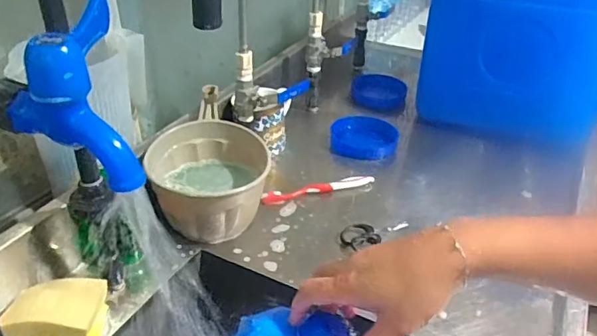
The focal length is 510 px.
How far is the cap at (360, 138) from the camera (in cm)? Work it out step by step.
Opposite edges: (329, 134), (398, 140)
Actual span parallel to the image plane ≈ 12.6 cm
Apparent span = √((398 − 329)² + (140 − 134)²) = 69 px
Depth = focal length × actual span ÷ apparent span = 510 × 12.6 ÷ 69 = 93.1 cm
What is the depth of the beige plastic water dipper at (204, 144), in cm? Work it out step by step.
Opposite edges: (259, 135), (173, 228)
Actual span parallel to the image plane ≈ 19.2 cm
Apparent span = √((259 − 173)² + (228 − 135)²) = 127 px
Depth = focal length × actual span ÷ apparent span = 510 × 19.2 ÷ 127 = 77.1 cm
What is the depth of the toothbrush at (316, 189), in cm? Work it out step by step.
Opposite edges: (261, 200), (375, 179)
Actual span parallel to the image plane ≈ 18.1 cm
Apparent span = √((375 − 261)² + (200 − 179)²) = 116 px
Depth = focal length × actual span ÷ apparent span = 510 × 18.1 ÷ 116 = 79.6 cm
